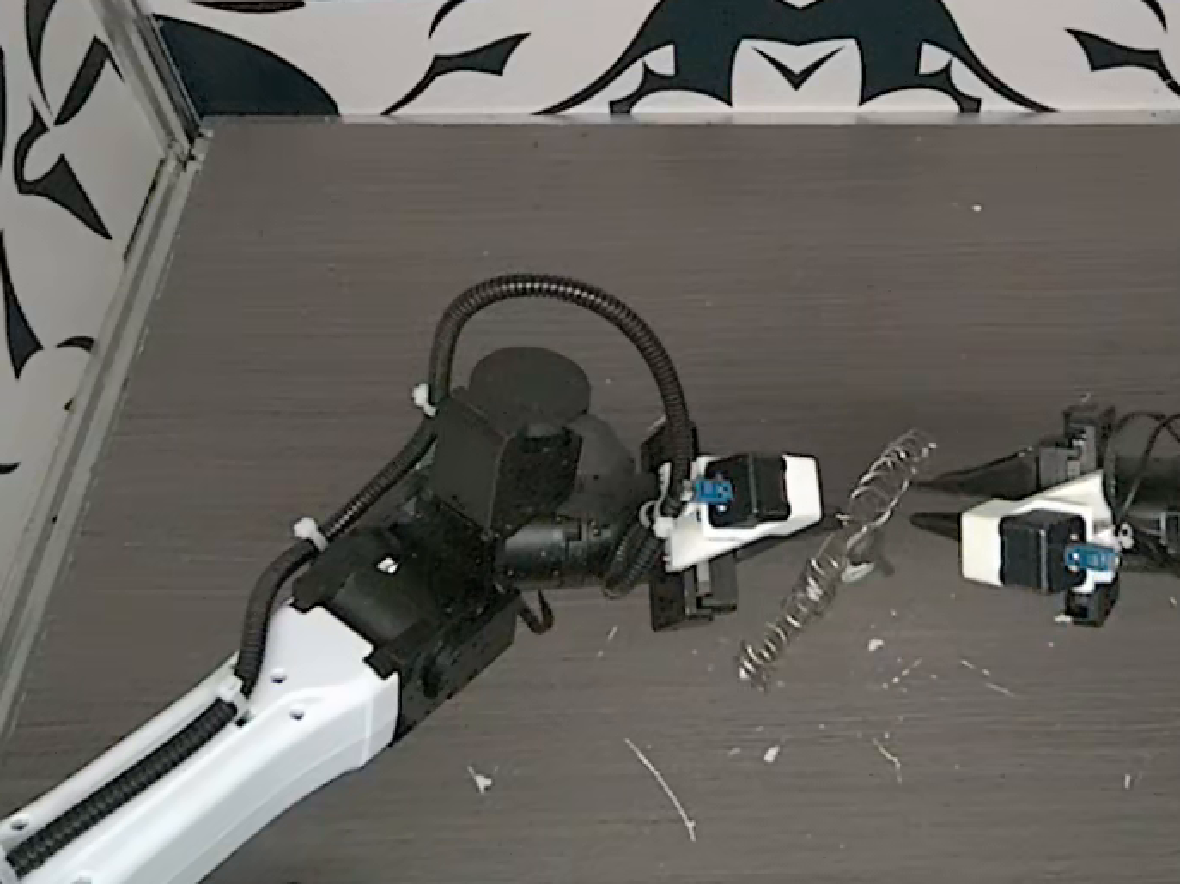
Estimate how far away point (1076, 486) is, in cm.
60.2
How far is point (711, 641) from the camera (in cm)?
91.4
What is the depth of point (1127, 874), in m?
0.82
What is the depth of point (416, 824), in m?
0.83
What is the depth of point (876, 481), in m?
0.73
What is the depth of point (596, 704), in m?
0.89
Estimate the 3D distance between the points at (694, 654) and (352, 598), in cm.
38.3
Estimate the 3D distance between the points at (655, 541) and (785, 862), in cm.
35.0
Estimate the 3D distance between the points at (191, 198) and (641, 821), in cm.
72.2
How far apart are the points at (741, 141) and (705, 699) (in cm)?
55.1
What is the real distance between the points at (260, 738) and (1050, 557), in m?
0.32
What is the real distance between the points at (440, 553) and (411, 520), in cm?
2.1
